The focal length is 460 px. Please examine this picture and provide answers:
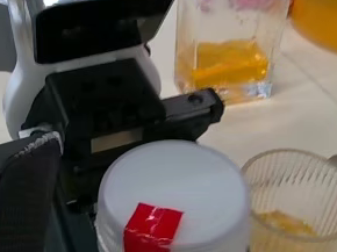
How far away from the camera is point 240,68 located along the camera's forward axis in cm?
43.8

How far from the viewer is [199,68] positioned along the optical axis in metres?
0.432

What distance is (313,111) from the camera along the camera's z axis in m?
0.459

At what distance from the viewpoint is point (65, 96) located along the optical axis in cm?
15.0

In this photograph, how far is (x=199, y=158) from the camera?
12.2 cm

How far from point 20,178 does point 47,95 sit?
0.280ft

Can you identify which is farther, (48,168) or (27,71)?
(27,71)

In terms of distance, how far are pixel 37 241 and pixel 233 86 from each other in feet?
1.239

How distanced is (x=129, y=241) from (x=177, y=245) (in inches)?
0.43

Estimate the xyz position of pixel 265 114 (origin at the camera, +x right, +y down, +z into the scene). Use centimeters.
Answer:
(9.7, -1.2, 45.3)

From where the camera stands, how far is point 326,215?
26.8cm

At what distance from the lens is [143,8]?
0.428 ft

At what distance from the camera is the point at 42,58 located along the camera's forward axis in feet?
0.462

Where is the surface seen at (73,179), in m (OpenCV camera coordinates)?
(-0.031, 0.017, 0.151)

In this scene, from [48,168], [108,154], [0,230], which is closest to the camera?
[0,230]

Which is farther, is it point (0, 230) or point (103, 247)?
point (103, 247)

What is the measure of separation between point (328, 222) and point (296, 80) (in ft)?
0.859
